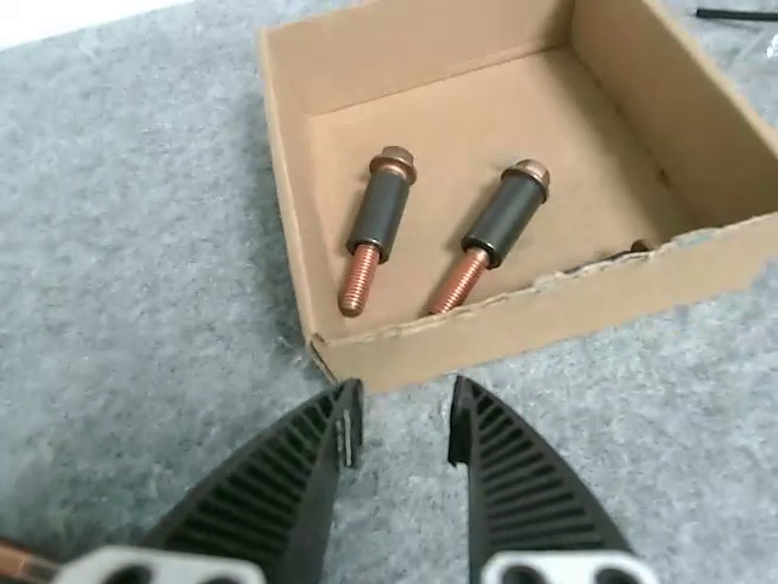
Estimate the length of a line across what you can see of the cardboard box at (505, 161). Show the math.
Real size ~ 15.2 cm
Opposite edges: (282, 221), (741, 98)
Size in the image = sqrt((741 - 282)**2 + (221 - 98)**2) = 475 px
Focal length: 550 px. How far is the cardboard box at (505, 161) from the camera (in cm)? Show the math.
Depth = focal length * real size / size in the image = 550 * 15.2 / 475 = 17.6 cm
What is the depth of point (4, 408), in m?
0.211
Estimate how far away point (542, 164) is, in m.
0.238
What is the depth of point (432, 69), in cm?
26.8
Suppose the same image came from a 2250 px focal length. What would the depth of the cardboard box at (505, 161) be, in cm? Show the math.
Depth = focal length * real size / size in the image = 2250 * 15.2 / 475 = 72.0 cm
